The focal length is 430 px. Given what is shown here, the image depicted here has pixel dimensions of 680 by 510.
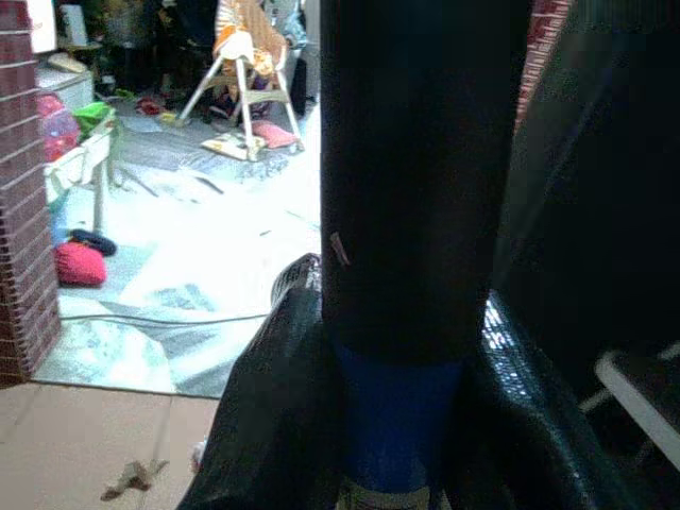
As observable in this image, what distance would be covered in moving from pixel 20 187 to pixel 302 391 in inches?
38.40

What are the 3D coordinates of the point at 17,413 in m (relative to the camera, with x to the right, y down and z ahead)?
(-0.676, 0.344, 0.893)

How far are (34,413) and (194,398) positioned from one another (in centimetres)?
32.2

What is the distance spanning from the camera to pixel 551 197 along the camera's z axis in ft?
2.819

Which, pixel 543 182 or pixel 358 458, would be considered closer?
pixel 358 458

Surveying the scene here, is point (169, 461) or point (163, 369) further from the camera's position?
point (163, 369)

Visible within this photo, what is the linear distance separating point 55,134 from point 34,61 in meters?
0.250

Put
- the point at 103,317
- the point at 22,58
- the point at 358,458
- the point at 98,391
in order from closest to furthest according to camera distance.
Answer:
the point at 358,458 → the point at 22,58 → the point at 98,391 → the point at 103,317

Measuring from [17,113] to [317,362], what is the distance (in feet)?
3.128

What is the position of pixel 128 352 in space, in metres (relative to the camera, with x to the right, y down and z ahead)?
(-0.543, 0.262, 1.087)

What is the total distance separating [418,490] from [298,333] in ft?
0.104

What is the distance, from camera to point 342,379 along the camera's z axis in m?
0.062

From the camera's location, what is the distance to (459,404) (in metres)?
0.063

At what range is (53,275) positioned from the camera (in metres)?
0.993

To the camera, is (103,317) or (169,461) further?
(103,317)

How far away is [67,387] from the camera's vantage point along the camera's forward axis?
0.968 metres

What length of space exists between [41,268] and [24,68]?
0.410 metres

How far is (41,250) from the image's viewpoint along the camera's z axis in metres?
0.921

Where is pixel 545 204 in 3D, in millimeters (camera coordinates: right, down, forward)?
(414, -91, 866)

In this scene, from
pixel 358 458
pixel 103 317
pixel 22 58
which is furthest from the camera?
pixel 103 317

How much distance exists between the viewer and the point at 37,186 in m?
0.868

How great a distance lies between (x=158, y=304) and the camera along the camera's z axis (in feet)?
4.128

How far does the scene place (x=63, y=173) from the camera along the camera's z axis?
3.400ft
